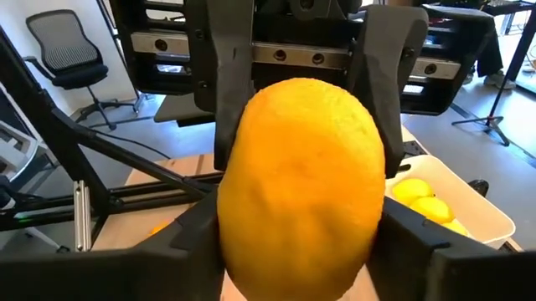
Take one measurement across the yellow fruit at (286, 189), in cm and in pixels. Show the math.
Physical size ≈ 4.6 cm
Opposite edges: (219, 189), (383, 189)
Size in the image = 383 − 219 = 164 px
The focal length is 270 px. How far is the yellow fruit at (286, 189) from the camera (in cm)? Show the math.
Depth = focal length × physical size ÷ size in the image = 270 × 4.6 ÷ 164 = 7.6 cm
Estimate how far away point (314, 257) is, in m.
0.071
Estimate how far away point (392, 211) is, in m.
0.081
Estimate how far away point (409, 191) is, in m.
0.502
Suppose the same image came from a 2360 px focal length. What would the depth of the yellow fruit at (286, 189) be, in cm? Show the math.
Depth = focal length × physical size ÷ size in the image = 2360 × 4.6 ÷ 164 = 66.2 cm
